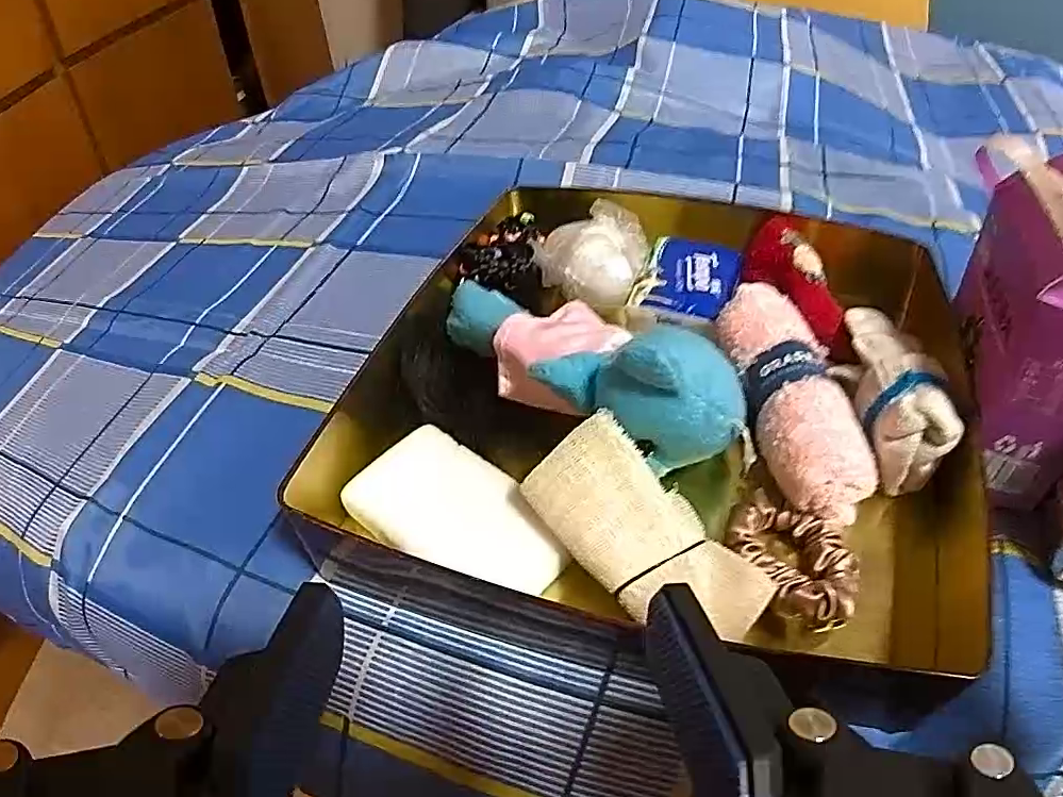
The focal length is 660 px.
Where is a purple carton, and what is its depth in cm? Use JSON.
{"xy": [1041, 338], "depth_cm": 18.9}
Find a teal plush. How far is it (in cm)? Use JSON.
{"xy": [668, 397], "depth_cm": 24.8}
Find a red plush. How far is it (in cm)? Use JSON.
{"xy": [801, 275], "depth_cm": 32.4}
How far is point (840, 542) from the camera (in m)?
0.238
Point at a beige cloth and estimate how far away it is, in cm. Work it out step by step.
Location: (615, 509)
Endpoints: (604, 588), (689, 504)
Size in pixels = sqrt((689 - 604)^2 + (588 - 504)^2) = 120 px
Actual size ≈ 4.7 cm
Distance = focal length * actual size / size in pixels = 660 * 4.7 / 120 = 25.9 cm
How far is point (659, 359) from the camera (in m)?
0.244
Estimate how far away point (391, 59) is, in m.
0.769
